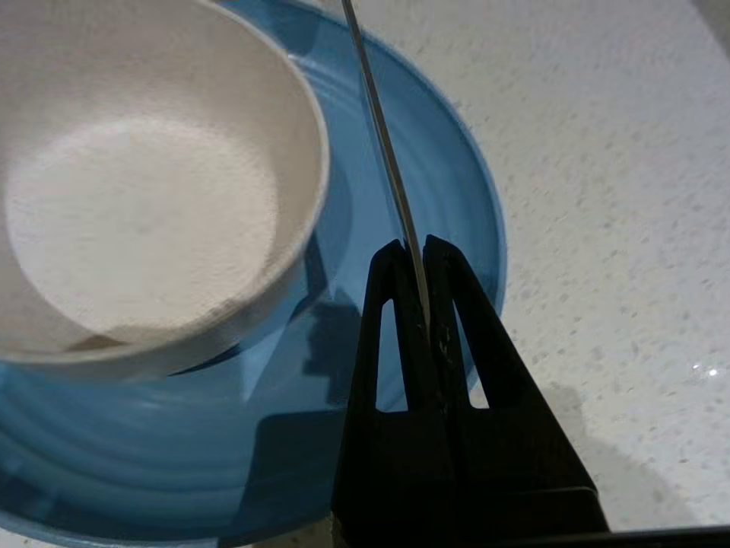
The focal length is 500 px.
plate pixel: (431, 189)
